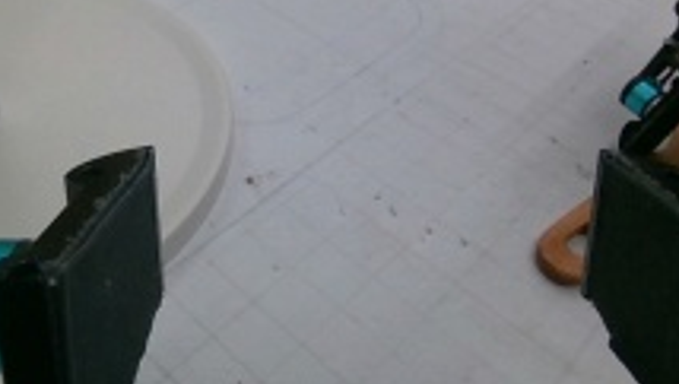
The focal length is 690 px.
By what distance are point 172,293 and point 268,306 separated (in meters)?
0.03

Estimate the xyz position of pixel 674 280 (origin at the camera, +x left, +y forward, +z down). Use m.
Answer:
(-0.040, 0.085, 0.011)

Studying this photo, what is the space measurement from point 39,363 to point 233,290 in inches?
6.93

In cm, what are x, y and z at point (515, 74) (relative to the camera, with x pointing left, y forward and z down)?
(-8.8, 34.8, -5.9)

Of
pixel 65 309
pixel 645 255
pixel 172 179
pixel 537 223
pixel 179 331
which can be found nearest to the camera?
pixel 65 309

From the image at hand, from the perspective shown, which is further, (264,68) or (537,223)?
(264,68)

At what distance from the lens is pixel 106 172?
9.3 centimetres

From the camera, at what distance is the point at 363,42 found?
35.1cm

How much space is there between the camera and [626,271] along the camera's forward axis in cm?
9.5

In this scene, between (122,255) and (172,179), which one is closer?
(122,255)

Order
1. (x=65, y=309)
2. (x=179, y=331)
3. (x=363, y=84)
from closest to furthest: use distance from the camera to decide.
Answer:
(x=65, y=309) → (x=179, y=331) → (x=363, y=84)

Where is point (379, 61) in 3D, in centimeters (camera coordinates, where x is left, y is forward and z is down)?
(-1.9, 34.2, -6.5)

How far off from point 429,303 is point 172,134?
122 millimetres

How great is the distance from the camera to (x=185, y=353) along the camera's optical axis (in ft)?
0.75

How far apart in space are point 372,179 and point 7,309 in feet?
0.74

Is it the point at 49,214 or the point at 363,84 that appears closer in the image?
the point at 49,214

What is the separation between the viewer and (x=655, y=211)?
0.09 m

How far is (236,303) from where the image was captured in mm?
242

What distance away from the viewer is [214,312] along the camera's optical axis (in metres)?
0.24

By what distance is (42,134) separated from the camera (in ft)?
0.88

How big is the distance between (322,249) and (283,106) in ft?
0.27

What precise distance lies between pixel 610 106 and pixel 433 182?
0.11m

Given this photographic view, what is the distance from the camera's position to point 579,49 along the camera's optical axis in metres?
0.37
